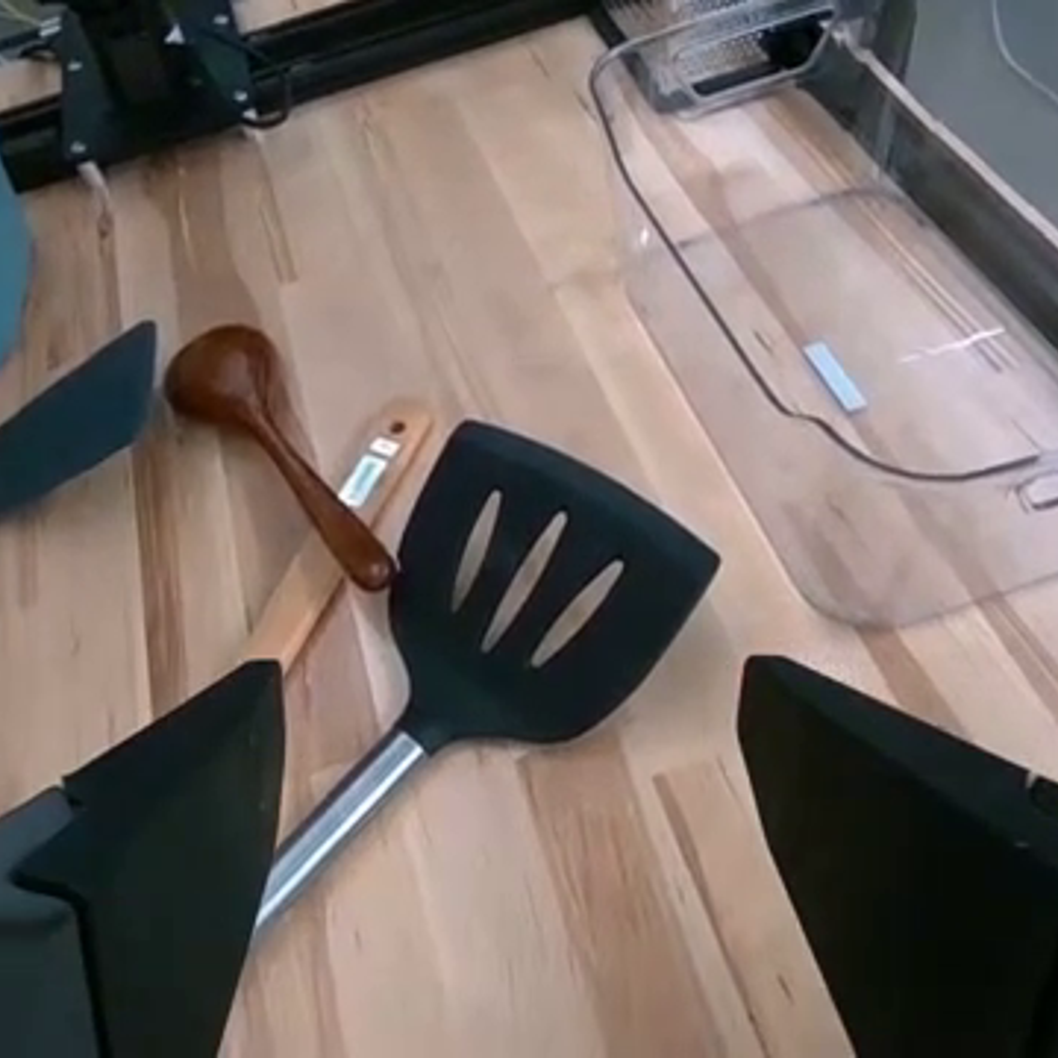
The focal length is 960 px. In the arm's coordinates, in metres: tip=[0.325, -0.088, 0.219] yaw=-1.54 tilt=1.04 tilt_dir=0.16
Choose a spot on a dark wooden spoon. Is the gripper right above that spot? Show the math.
Dark wooden spoon: at (221, 377)
Where the gripper would land: (627, 1049)
Error right in the picture ~ -0.160 m
Error up in the picture ~ 0.291 m
Picture right, in the arm's axes = (cos(yaw), sin(yaw)) = (cos(-1.54), sin(-1.54)) = (0.031, -1.000)
Picture up, in the arm's axes = (-sin(yaw), cos(yaw)) = (1.000, 0.031)
Move = error right * picture right + error up * picture up = -0.160 * (0.031, -1.000) + 0.291 * (1.000, 0.031) = (0.286, 0.169) m
Goal = tip + move = (0.325, -0.088) + (0.286, 0.169) = (0.611, 0.081) m
Length of the move = sqrt(0.286**2 + 0.169**2) = 0.332 m
Lined up (within 0.02 m)? 0.332 >= 0.02, so no
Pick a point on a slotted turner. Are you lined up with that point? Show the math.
Slotted turner: at (509, 695)
Where the gripper would land: (627, 1049)
Error right in the picture ~ -0.028 m
Error up in the picture ~ 0.115 m
Picture right, in the arm's axes = (cos(yaw), sin(yaw)) = (cos(-1.54), sin(-1.54)) = (0.031, -1.000)
Picture up, in the arm's axes = (-sin(yaw), cos(yaw)) = (1.000, 0.031)
Move = error right * picture right + error up * picture up = -0.028 * (0.031, -1.000) + 0.115 * (1.000, 0.031) = (0.114, 0.032) m
Goal = tip + move = (0.325, -0.088) + (0.114, 0.032) = (0.439, -0.056) m
Length of the move = sqrt(0.114**2 + 0.032**2) = 0.118 m
Lined up (within 0.02 m)? 0.118 >= 0.02, so no
